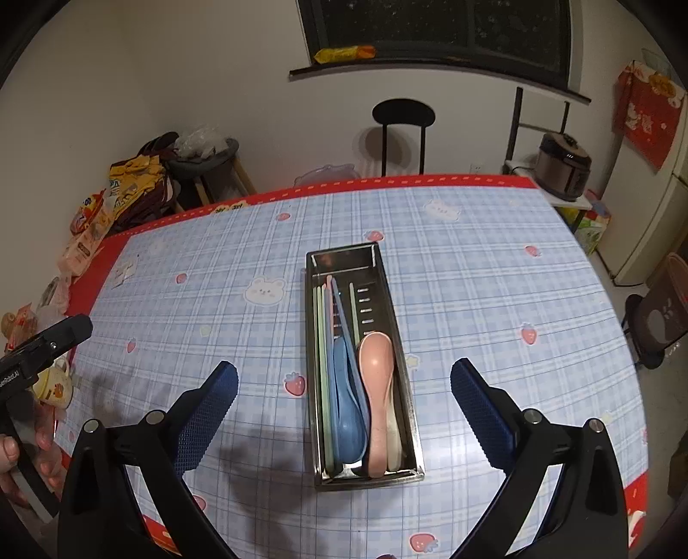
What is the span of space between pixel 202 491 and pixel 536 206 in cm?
73.0

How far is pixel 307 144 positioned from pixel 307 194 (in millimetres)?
790

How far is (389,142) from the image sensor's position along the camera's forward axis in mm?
1122

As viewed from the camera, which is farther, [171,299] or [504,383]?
[171,299]

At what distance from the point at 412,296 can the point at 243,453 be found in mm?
287

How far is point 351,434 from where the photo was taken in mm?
237

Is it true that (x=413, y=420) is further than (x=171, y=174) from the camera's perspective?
No

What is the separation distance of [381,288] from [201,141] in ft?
3.342

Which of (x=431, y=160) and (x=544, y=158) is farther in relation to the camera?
(x=431, y=160)

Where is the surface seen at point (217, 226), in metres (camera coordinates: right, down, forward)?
(-0.265, -0.127, 0.506)

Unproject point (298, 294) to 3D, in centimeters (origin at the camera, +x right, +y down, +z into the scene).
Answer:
(-6.2, 1.1, 36.9)

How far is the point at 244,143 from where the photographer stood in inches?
43.16

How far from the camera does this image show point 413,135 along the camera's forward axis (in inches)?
42.72

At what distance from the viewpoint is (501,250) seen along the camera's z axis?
0.365 meters

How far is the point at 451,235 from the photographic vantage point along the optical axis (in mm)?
397

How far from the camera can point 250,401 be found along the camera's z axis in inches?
11.11

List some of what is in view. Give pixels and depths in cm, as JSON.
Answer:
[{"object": "metal tray", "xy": [400, 361], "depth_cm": 24.9}, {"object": "blue spoon", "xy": [346, 413], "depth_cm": 25.1}, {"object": "pink spoon", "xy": [376, 366], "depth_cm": 25.7}]

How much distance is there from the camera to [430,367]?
27.9cm
